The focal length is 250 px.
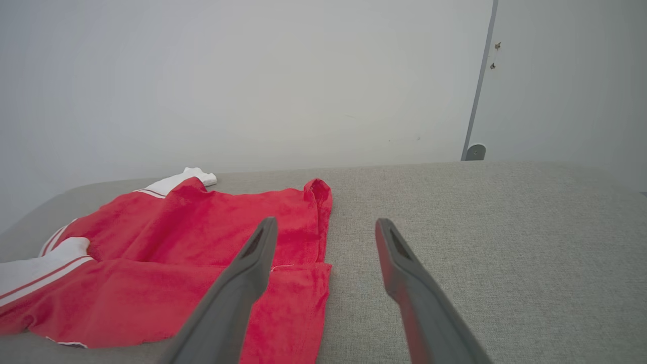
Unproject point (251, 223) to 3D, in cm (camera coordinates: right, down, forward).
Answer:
(-9.1, 5.4, 32.1)

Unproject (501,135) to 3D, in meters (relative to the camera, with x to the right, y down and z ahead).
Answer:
(0.413, -0.107, 0.564)

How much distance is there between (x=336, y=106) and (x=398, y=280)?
0.493 meters

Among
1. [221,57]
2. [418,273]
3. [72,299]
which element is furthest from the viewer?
[221,57]

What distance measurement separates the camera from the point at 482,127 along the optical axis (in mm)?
556

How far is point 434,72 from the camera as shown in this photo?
48.6 cm

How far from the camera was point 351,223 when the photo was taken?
304 millimetres

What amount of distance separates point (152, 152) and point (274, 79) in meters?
0.374

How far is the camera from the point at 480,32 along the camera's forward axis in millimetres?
446

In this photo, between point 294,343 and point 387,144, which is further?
point 387,144

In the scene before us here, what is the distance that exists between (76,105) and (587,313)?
92.3cm

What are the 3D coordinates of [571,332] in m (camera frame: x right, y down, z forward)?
(0.200, 0.121, 0.186)

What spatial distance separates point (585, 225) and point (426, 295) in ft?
1.082

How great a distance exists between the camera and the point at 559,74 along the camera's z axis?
1.586 feet

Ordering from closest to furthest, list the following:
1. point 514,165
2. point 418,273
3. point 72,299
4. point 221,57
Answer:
point 418,273 < point 72,299 < point 514,165 < point 221,57

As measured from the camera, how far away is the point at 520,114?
0.534 metres

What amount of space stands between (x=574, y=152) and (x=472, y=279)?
60.3 cm

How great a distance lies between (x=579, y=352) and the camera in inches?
6.90

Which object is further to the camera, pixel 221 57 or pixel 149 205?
pixel 221 57

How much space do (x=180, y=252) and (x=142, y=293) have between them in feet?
0.205

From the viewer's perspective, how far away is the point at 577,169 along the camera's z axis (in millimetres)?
346

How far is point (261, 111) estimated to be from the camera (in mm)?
547

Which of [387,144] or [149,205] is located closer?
[149,205]
